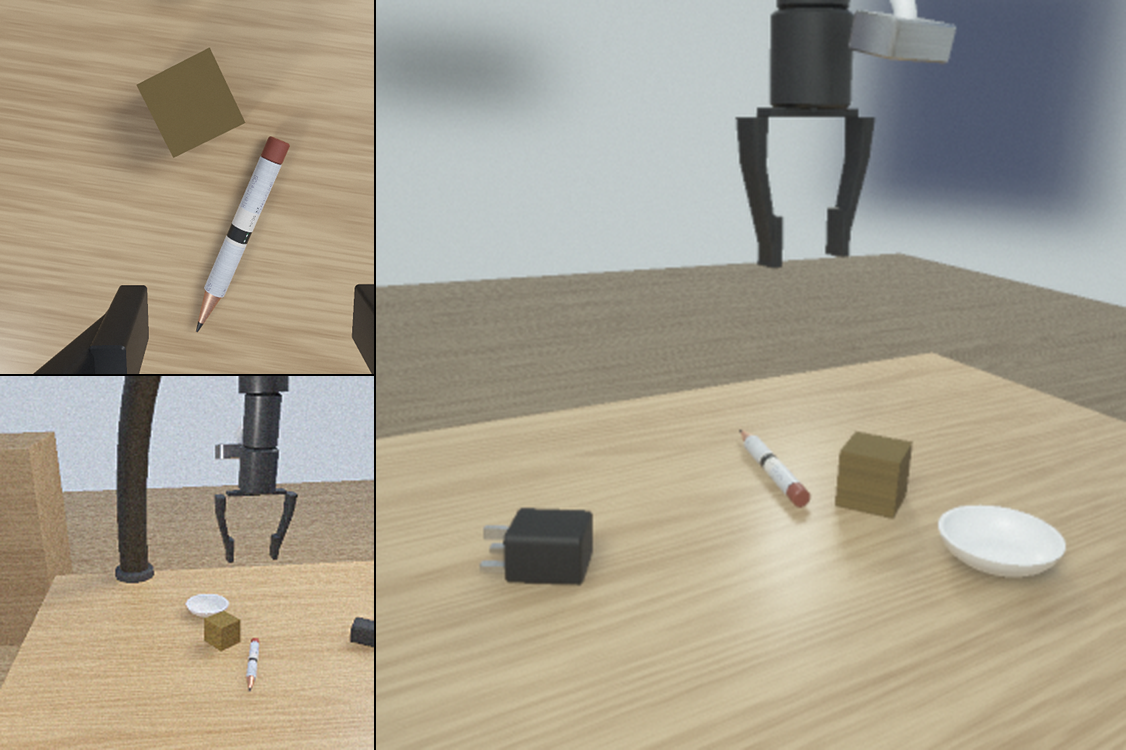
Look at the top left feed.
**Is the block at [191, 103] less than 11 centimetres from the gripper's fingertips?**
no

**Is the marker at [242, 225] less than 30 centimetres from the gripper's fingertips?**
yes

